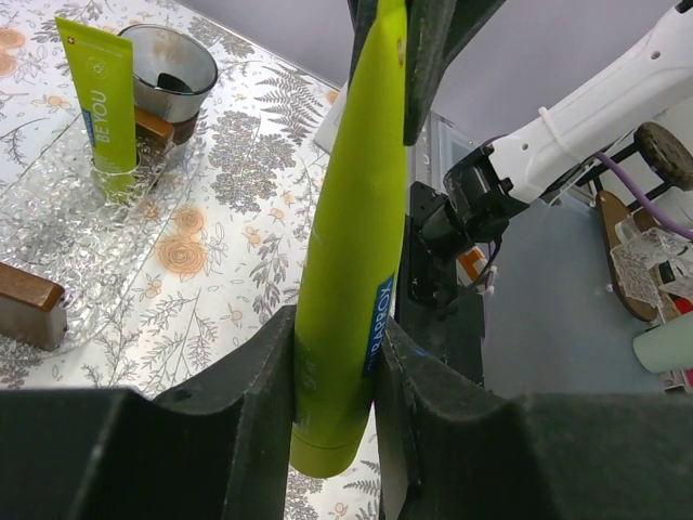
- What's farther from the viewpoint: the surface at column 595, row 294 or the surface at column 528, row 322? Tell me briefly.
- I'd go with the surface at column 595, row 294.
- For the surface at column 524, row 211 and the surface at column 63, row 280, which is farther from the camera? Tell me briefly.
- The surface at column 524, row 211, it's more distant.
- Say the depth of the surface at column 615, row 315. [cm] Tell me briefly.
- The surface at column 615, row 315 sits about 70.2 centimetres away.
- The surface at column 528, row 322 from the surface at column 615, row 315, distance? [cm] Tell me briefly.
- They're about 22.6 centimetres apart.
